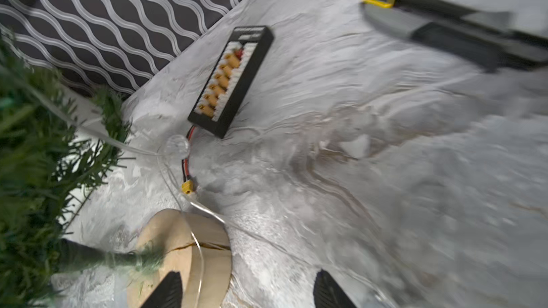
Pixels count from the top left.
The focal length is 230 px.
* **pre-approach end effector alignment for the utility knife:** 14.2 cm right, 9.4 cm up
* **tool tip to the black connector board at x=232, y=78:** 24.2 cm
* **axial distance tip to the utility knife:** 11.3 cm
